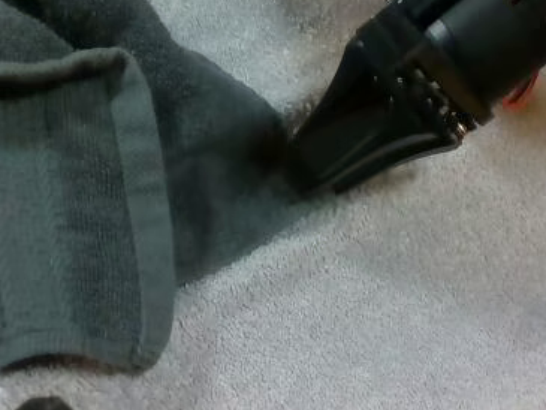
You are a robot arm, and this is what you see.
Depth reading at point 367,127? Roughly is fine. Answer: Approximately 15 inches.
Need depth of point 476,151 from the camera. Roughly is fine. Answer: The camera is 19 inches from point 476,151.
Find the depth of point 72,77. Roughly is fine. Answer: I'd say 16 inches.
Depth estimate for point 376,109, please. Roughly is fine. Answer: Its depth is about 15 inches.
the depth at point 135,133? Roughly is fine. Answer: The camera is 16 inches from point 135,133.
please estimate depth for point 150,276
Roughly is fine. Answer: It's roughly 15 inches from the lens.
